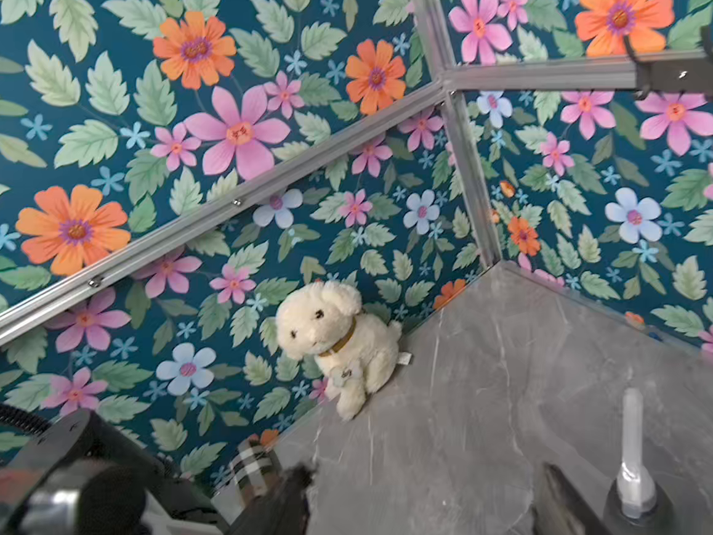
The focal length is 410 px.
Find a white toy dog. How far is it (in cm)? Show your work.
Position in the image: (328, 328)
Opposite edges: (292, 292), (384, 384)
Size in pixels = √((384 − 292)² + (384 − 292)²) = 130 px
Actual size ≈ 22.5 cm
Depth = focal length × actual size / size in pixels = 410 × 22.5 / 130 = 71.0 cm
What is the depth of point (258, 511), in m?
0.081
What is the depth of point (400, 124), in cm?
78.4
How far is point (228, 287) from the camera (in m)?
0.692
